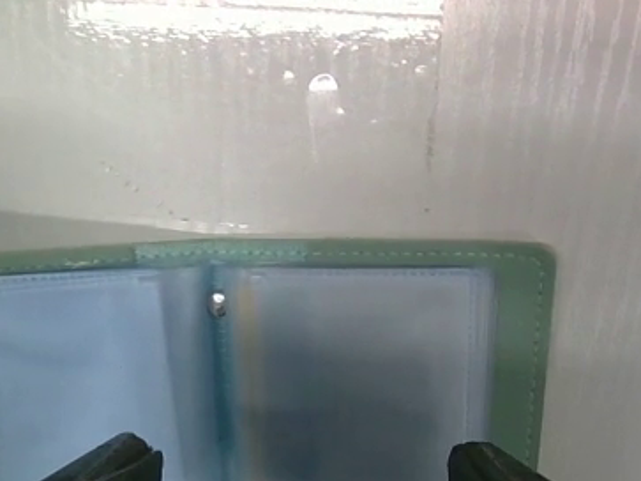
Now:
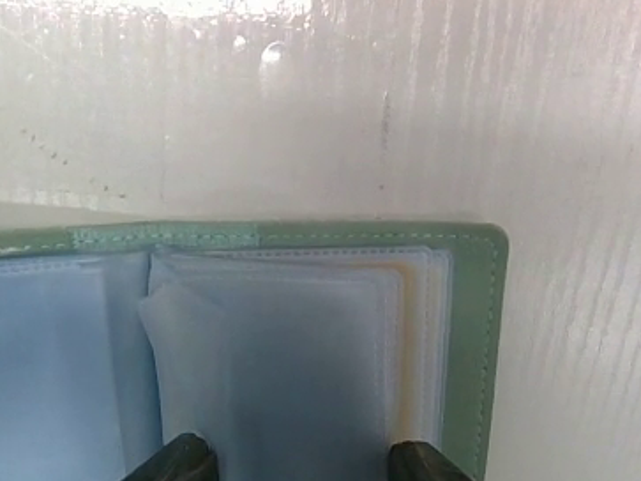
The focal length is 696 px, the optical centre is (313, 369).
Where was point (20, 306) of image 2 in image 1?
[85, 317]
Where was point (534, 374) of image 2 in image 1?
[593, 402]
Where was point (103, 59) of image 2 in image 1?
[168, 96]
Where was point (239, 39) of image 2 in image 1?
[287, 73]
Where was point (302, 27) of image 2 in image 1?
[347, 58]
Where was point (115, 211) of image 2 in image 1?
[178, 232]
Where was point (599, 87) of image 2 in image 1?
out of view
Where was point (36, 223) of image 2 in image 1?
[112, 243]
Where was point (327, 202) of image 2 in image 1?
[373, 224]
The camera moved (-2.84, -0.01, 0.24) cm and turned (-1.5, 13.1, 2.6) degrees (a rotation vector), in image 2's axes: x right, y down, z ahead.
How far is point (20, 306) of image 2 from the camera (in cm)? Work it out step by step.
Same point in image 1: (85, 317)
Lens distortion: small
Corrected for the turn = (85, 317) rotated by (1.5, -13.1, -2.6) degrees = (-113, 307)
Disparity in x = -113 − 20 = -133 px
Pixels from centre = -113 − 313 = -426 px
Depth = (focal length × move right − pixels from centre × move ahead) ÷ disparity = (696 × (-2.84) − (-426) × 0.24) ÷ (-133) = (-1976.64 − (-102.24)) ÷ (-133) = -1874.4 ÷ (-133) = 14.1 cm
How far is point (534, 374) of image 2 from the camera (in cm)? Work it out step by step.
Same point in image 1: (593, 402)
Lens distortion: small
Corrected for the turn = (593, 402) rotated by (1.5, -13.1, -2.6) degrees = (422, 374)
Disparity in x = 422 − 534 = -112 px
Pixels from centre = 422 − 313 = 109 px
Depth = (focal length × move right − pixels from centre × move ahead) ÷ disparity = (696 × (-2.84) − 109 × 0.24) ÷ (-112) = (-1976.64 − 26.16) ÷ (-112) = -2002.8 ÷ (-112) = 17.9 cm
